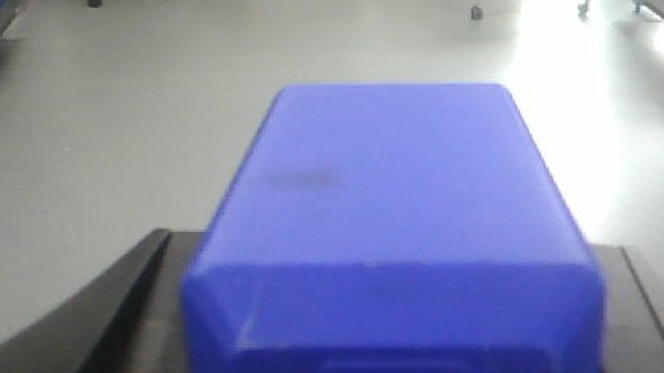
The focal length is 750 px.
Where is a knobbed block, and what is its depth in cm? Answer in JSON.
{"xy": [390, 253], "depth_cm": 7.9}
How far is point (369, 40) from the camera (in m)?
2.89
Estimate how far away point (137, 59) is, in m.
2.72
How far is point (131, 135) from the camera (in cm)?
222.2
